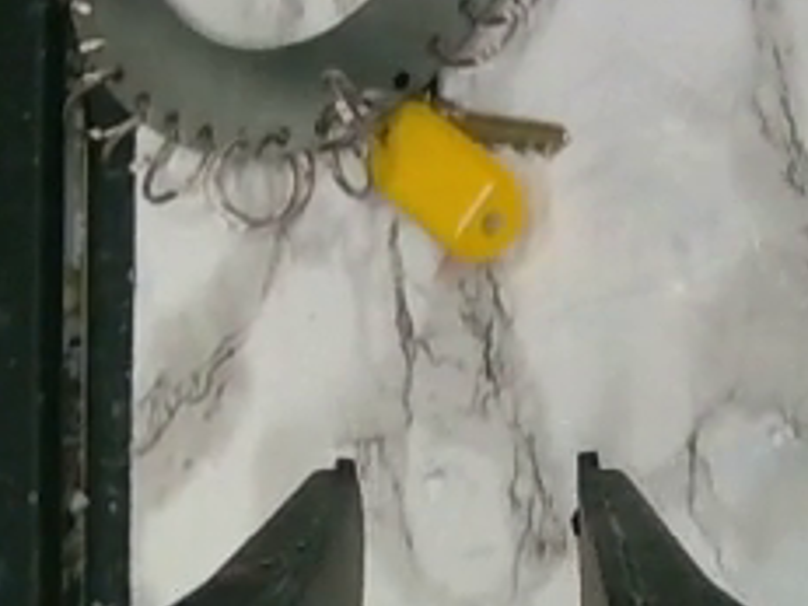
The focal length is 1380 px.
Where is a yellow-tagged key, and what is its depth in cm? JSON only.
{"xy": [438, 173], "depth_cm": 30.7}
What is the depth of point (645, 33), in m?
0.301
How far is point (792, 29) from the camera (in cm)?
28.8
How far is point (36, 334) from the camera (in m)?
0.365
